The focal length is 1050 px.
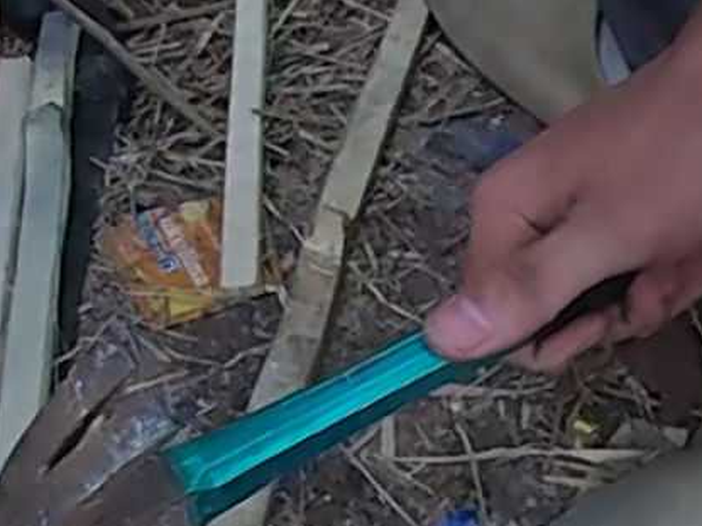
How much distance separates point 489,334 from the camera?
0.296 meters

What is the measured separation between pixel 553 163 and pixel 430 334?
6.5 cm

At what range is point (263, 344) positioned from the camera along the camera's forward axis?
0.434 m

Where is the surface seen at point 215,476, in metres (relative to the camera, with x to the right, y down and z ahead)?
(-0.036, 0.056, 0.273)

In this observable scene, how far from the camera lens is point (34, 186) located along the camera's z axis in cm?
47.3

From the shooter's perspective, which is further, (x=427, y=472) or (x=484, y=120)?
(x=484, y=120)

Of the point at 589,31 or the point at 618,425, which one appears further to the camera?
the point at 589,31

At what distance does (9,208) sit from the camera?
0.460 meters

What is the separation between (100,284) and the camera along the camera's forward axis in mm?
455

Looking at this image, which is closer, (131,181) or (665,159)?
(665,159)

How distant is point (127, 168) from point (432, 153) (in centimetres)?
15.3

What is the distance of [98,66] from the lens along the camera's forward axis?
21.59 inches

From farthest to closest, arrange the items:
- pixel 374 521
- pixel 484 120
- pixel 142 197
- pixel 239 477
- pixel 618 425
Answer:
pixel 484 120
pixel 142 197
pixel 618 425
pixel 374 521
pixel 239 477

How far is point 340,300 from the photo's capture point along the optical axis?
449 millimetres

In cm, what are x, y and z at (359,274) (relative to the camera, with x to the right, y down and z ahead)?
(0.4, 0.5, 46.3)

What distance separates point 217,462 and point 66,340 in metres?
0.173

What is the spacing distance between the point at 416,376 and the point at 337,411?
26mm

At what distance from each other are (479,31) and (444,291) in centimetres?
16.3

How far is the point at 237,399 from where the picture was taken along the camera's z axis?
41.6cm

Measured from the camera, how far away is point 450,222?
49.2cm

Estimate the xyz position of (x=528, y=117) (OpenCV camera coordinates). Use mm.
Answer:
(93, -76, 554)

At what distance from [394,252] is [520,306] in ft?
0.605

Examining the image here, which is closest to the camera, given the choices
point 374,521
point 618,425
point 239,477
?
point 239,477
